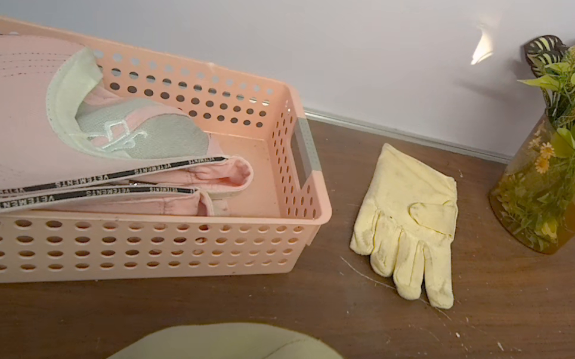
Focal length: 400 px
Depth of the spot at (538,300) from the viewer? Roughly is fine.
around 49 centimetres
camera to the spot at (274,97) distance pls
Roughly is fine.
around 51 centimetres
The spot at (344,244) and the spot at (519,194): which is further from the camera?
the spot at (519,194)
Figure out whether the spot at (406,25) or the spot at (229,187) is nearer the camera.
the spot at (229,187)
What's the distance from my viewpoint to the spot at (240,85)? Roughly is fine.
around 50 centimetres
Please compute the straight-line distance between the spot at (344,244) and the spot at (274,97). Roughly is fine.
around 19 centimetres
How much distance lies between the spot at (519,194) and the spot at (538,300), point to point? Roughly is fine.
around 15 centimetres
